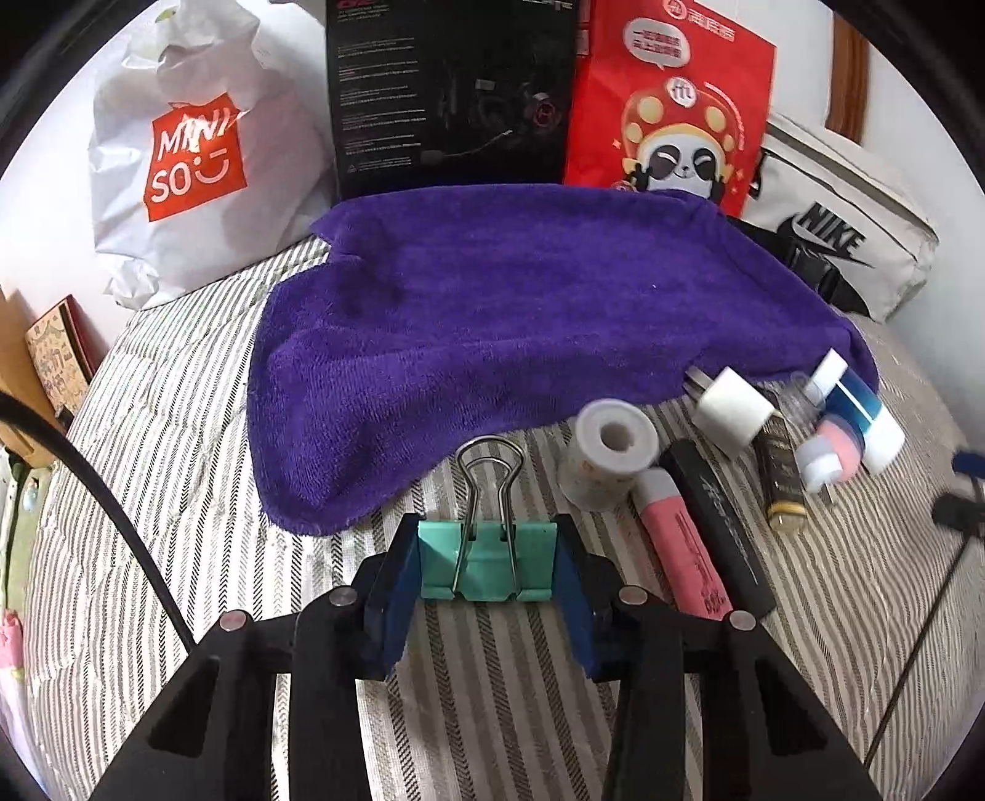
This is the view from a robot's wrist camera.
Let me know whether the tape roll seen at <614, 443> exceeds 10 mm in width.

Yes.

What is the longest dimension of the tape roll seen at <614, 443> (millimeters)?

About 40 mm.

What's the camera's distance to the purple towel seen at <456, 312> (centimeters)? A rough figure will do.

About 19 cm.

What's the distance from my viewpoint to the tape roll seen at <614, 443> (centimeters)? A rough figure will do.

About 12 cm.

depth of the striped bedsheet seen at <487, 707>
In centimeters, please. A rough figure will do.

About 9 cm.

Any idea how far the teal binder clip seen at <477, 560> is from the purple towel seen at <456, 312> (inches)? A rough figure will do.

About 5 in.

